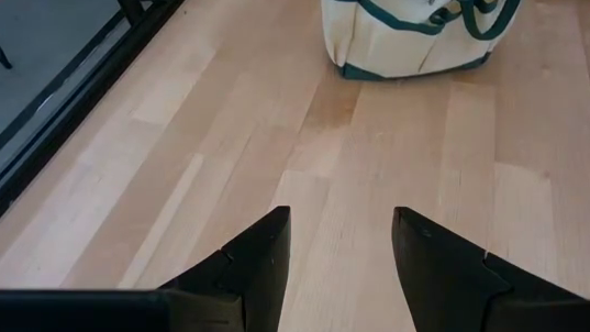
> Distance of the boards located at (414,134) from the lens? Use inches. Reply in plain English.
The z-distance from the camera to the boards located at (414,134) is 13.7in.
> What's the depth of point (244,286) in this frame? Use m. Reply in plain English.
Point (244,286) sits 0.060m from the camera.
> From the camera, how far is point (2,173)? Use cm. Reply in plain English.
The z-distance from the camera to point (2,173) is 34.7cm.
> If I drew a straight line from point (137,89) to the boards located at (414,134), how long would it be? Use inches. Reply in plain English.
A string stretched from point (137,89) to the boards located at (414,134) would measure 12.5in.
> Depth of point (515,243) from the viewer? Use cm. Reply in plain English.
The range from the camera to point (515,243) is 27.9cm.
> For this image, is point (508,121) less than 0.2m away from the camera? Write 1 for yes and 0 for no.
0
